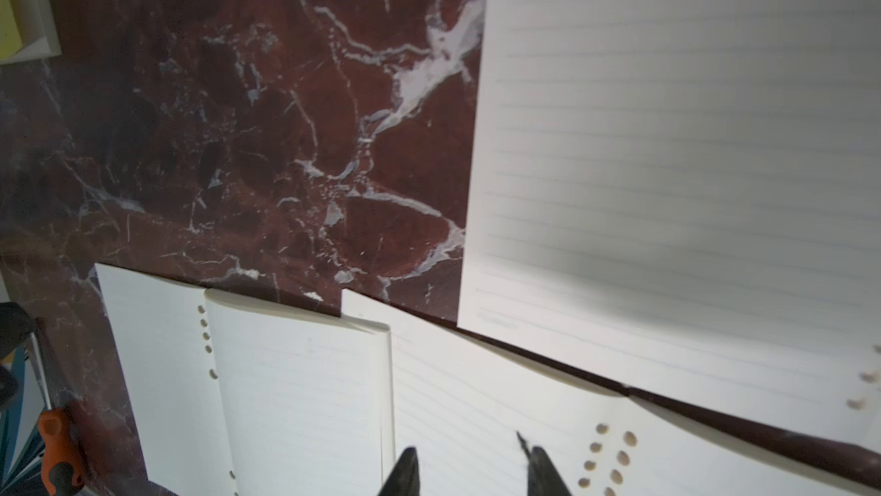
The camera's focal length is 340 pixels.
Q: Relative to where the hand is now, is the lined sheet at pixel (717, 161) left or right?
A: The lateral correction needed for the lined sheet at pixel (717, 161) is to the right.
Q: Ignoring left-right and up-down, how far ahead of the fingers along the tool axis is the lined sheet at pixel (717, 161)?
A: Ignoring sideways offset, the lined sheet at pixel (717, 161) is ahead of the fingertips along the tool axis by 5.2 cm.
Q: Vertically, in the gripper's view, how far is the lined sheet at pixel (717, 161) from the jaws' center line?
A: The tool-frame vertical offset from the gripper line to the lined sheet at pixel (717, 161) comes out to 6.9 cm up.
